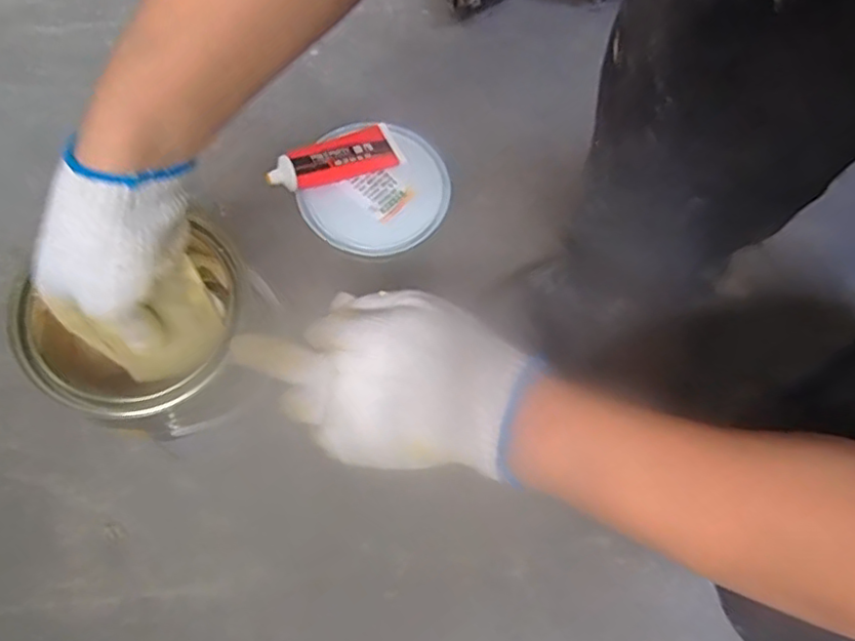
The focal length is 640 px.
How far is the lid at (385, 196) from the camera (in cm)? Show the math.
Opposite edges: (320, 238), (434, 147)
Real size ≈ 14.4 cm
Size in the image = sqrt((434 - 320)^2 + (238 - 147)^2) = 146 px
Depth = focal length * real size / size in the image = 640 * 14.4 / 146 = 63.1 cm
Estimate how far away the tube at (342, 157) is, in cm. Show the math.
Opposite edges: (269, 182), (392, 142)
Real size ≈ 12.6 cm
Size in the image = sqrt((392 - 269)^2 + (182 - 142)^2) = 129 px
Depth = focal length * real size / size in the image = 640 * 12.6 / 129 = 62.5 cm
